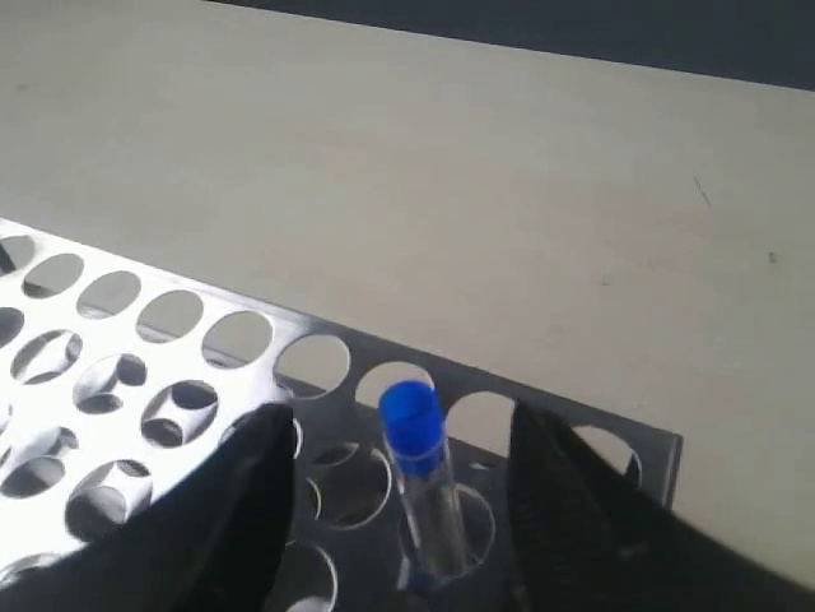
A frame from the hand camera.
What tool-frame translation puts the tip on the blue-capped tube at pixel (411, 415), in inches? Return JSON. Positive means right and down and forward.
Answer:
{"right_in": 0.1, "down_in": -0.2, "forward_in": 0.1}
